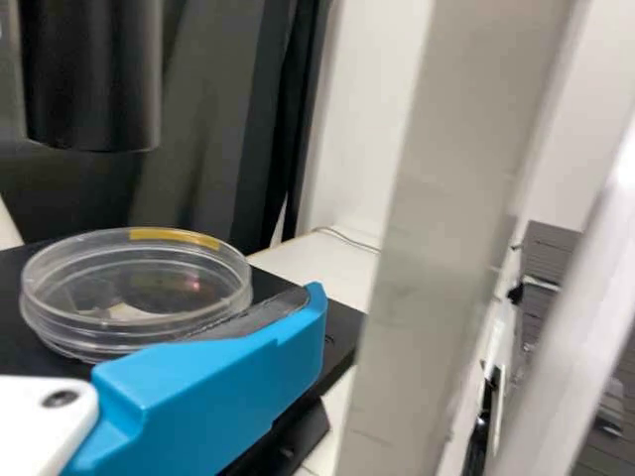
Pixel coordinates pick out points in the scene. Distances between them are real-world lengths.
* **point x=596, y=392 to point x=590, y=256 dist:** 4.3 centimeters
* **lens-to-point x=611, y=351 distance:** 13.7 centimeters
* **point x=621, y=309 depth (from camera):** 13.6 centimeters
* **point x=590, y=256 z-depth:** 14.3 centimeters
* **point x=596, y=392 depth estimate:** 14.1 centimeters
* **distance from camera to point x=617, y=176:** 14.3 centimeters
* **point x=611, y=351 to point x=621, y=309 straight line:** 1.3 centimeters
